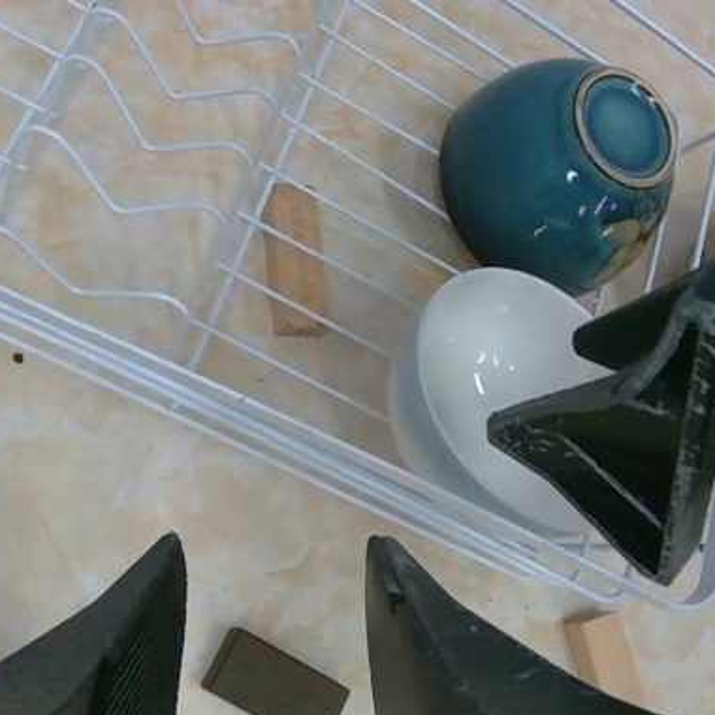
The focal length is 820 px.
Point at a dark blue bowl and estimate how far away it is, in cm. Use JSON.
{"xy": [559, 145], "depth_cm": 36.8}
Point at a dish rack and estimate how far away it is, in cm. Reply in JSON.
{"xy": [44, 192], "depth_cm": 37.8}
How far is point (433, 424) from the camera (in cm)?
32.9
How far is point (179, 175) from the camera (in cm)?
40.2
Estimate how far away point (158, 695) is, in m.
0.110
